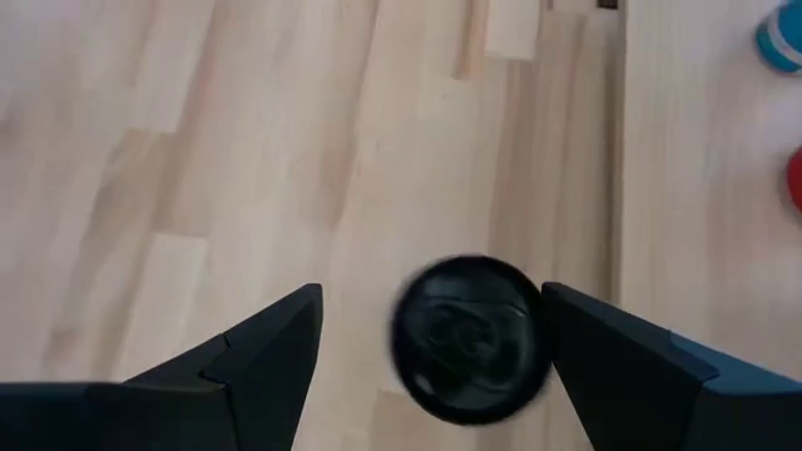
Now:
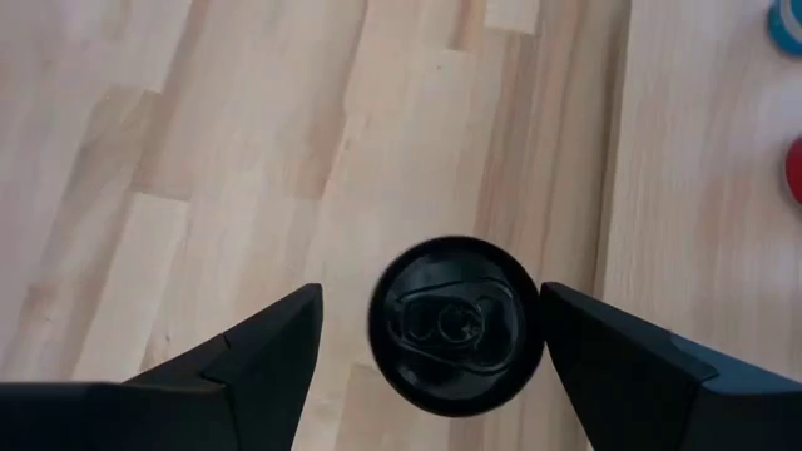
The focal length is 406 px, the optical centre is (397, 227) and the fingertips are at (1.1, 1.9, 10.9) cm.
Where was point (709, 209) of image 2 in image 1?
[715, 222]
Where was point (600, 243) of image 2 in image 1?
[613, 259]
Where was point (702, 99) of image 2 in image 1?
[700, 116]
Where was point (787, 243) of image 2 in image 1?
[791, 253]
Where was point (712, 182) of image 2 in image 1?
[715, 193]
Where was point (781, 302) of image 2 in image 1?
[793, 311]
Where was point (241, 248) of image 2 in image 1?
[261, 280]
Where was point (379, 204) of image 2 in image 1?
[393, 228]
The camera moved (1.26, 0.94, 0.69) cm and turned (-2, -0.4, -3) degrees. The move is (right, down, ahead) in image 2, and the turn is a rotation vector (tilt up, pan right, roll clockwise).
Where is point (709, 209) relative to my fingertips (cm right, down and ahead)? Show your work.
Same point in image 1: (715, 222)
Lens distortion: small
With the camera's turn undone = (715, 222) rotated by (2, 0.4, 3) degrees = (720, 225)
Disparity in y = 225 − 209 = 16 px
Pixels from centre = 225 − 227 = -2 px
Depth = (focal length × move down − pixels from centre × move ahead) ÷ disparity = (406 × 0.94 − (-2) × 0.69) ÷ 16 = (381.64 − (-1.38)) ÷ 16 = 383.02 ÷ 16 = 23.9 cm
Right of the camera ≈ 18.7 cm
Down from the camera ≈ -1.1 cm
From the fingertips = (right, down, depth) − fingertips = (18.7, -1.1, 23.9) − (1.1, 1.9, 10.9) = (17.6, -3.0, 13.0) cm
Between the fingers? no
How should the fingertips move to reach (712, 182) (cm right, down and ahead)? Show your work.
Same point in image 1: (715, 193)
Lens distortion: small, but there's too little parallax to triangulate reliably
Depth ≈ 24.7 cm
Right of the camera ≈ 19.5 cm
Down from the camera ≈ -2.8 cm
From the fingertips = (right, down, depth) − fingertips = (19.5, -2.8, 24.7) − (1.1, 1.9, 10.9) = (18.4, -4.7, 13.8) cm
Between the fingers? no
